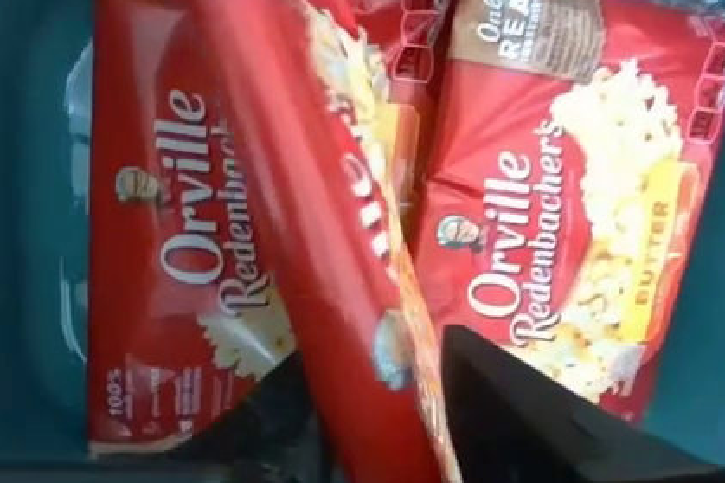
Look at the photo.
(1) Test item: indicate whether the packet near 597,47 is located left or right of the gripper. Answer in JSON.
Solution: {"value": "right"}
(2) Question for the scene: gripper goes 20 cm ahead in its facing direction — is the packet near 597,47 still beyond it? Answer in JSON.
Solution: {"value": false}
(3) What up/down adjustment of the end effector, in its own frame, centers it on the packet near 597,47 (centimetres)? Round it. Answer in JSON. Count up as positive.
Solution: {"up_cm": 5}
